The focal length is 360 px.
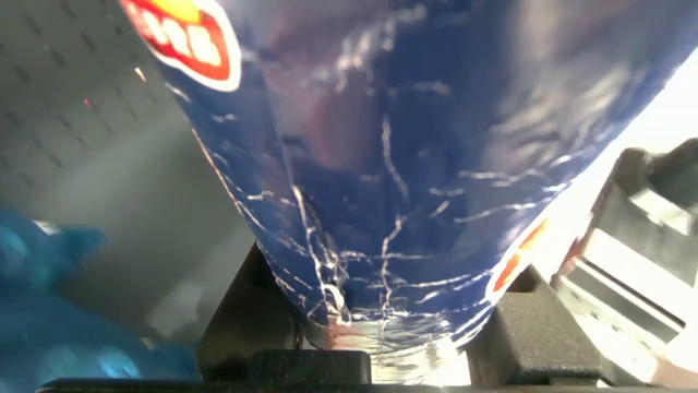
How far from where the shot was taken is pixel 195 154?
333 millimetres

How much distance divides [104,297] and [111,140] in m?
0.15

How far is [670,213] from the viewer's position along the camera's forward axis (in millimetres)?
478

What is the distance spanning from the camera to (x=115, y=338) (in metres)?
0.18

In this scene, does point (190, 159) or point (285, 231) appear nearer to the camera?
point (285, 231)

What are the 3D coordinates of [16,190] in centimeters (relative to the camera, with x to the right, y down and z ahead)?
(-26.8, -1.0, 28.4)

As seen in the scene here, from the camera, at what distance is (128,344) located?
0.19 m

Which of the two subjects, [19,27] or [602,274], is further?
[602,274]

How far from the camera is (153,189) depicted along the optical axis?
0.31 meters

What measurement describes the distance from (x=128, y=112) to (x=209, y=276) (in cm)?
18.1

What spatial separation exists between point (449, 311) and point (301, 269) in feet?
0.10

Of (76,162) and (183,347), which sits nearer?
(183,347)

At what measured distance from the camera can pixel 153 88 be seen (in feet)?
1.11

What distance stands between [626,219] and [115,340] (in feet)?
1.94

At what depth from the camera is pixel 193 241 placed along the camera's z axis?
29.0cm

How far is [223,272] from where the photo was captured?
0.28 meters

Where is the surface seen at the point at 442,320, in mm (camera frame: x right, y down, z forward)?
(20, 25, 76)
